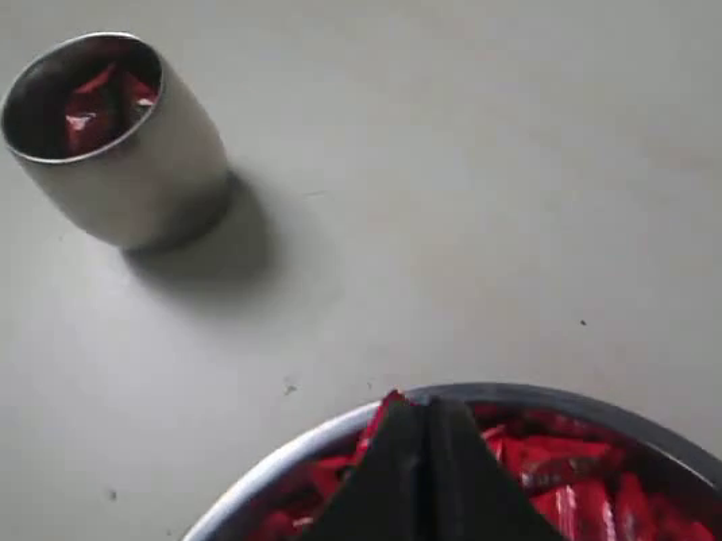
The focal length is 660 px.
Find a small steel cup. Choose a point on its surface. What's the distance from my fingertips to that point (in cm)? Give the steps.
Where the fingertips would meet: at (426, 446), depth ≈ 12.0 cm
Small steel cup: at (151, 189), depth ≈ 26.9 cm
Ahead = object depth - fingertip depth = 26.9 - 12.0 = 14.9 cm
Right of the fingertips ≈ -11.1 cm
Down from the fingertips ≈ -6.4 cm
Total distance = √(ahead² + right² + down²) = √(14.9² + (-11.1)² + (-6.4)²) = 19.7 cm
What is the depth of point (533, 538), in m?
0.074
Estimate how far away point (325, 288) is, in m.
0.296
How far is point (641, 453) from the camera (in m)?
0.216
